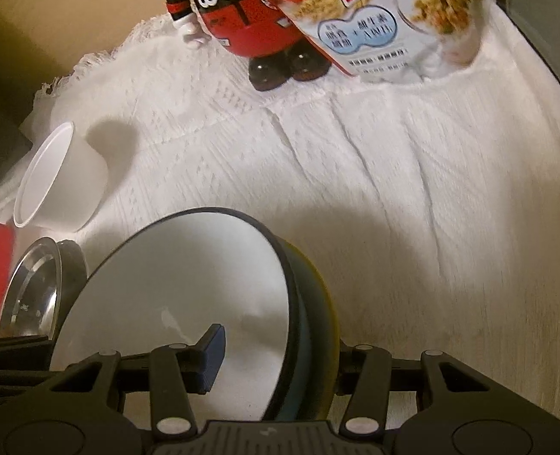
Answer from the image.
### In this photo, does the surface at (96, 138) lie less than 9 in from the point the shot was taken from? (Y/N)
N

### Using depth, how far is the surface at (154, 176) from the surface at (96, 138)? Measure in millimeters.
164 mm

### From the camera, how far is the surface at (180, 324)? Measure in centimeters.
15.7 cm

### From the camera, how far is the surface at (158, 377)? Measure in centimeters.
7.0 cm

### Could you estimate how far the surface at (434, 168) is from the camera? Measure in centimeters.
19.2 cm

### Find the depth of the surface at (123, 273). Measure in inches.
5.9 in

